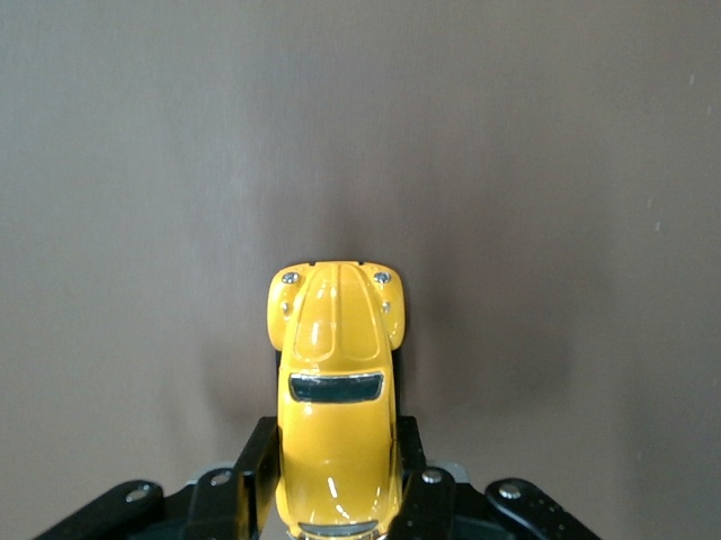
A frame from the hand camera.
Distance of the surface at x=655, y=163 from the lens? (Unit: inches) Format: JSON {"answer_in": 6.5}
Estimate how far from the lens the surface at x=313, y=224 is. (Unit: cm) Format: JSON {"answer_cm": 16.0}
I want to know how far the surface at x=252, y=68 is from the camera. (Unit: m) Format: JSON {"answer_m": 0.154}
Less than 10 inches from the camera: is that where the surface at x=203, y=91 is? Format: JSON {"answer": true}
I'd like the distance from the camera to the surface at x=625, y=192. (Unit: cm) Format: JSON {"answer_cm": 16.5}
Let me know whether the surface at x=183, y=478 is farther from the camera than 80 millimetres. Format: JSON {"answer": true}
